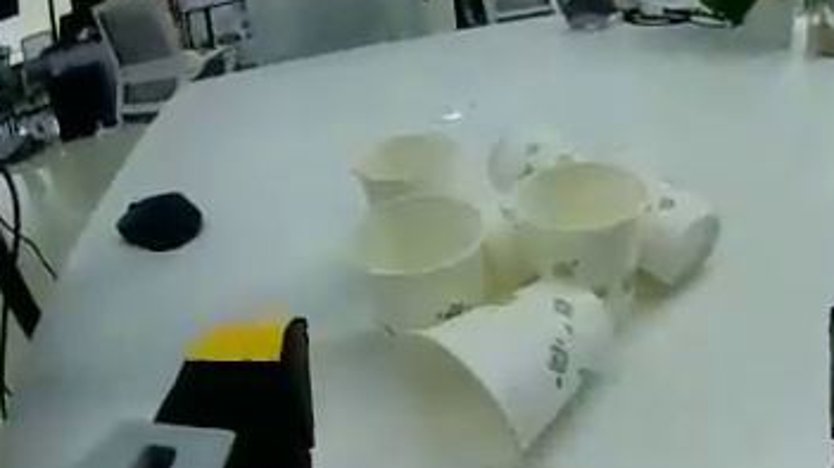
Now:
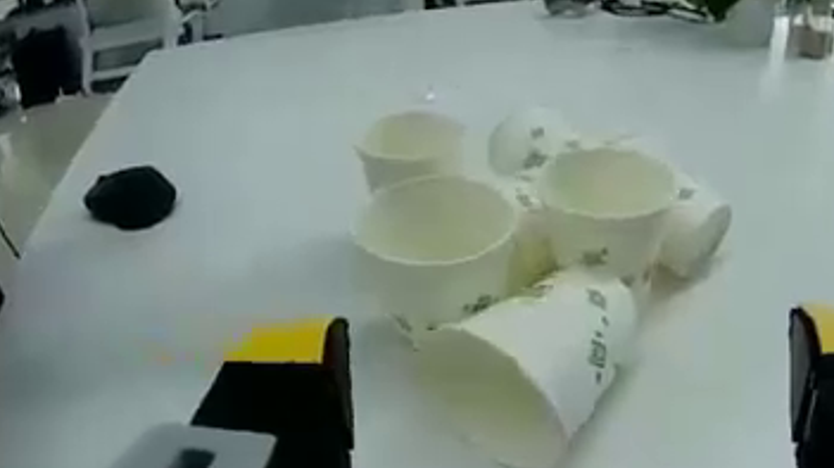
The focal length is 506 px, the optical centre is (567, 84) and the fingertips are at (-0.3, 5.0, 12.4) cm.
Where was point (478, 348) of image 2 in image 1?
[443, 352]
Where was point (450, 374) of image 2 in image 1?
[425, 375]
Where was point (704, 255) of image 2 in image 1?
[694, 262]
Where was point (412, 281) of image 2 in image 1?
[391, 291]
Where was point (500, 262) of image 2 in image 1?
[473, 273]
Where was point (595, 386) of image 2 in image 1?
[556, 390]
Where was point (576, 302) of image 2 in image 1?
[541, 311]
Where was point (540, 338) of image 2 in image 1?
[501, 345]
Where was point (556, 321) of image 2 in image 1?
[518, 328]
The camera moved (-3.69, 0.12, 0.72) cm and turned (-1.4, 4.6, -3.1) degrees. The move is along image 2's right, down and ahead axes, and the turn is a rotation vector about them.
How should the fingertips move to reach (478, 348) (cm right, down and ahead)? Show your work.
Match in image 1: (443, 352)
Lens distortion: too large to triangulate
Estimated depth ≈ 17.5 cm
Right of the camera ≈ -3.5 cm
Down from the camera ≈ 10.2 cm
From the fingertips = (right, down, depth) - fingertips = (-3.5, 10.2, 17.5) - (-0.3, 5.0, 12.4) = (-3.2, 5.2, 5.1) cm
Between the fingers? no
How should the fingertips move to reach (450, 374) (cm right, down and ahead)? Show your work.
Match in image 1: (425, 375)
Lens distortion: too large to triangulate
Estimated depth ≈ 19.8 cm
Right of the camera ≈ -5.3 cm
Down from the camera ≈ 13.2 cm
From the fingertips = (right, down, depth) - fingertips = (-5.3, 13.2, 19.8) - (-0.3, 5.0, 12.4) = (-5.0, 8.2, 7.4) cm
Between the fingers? no
